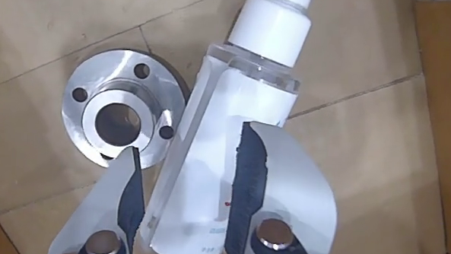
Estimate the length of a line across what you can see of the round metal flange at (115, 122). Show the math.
True size ≈ 5.4 cm
Edge pixels: (100, 164), (141, 53)
Size in the image = sqrt((141 - 100)^2 + (164 - 53)^2) = 118 px
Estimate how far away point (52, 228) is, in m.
0.195
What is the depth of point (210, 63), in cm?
13.4
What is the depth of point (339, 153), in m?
0.177
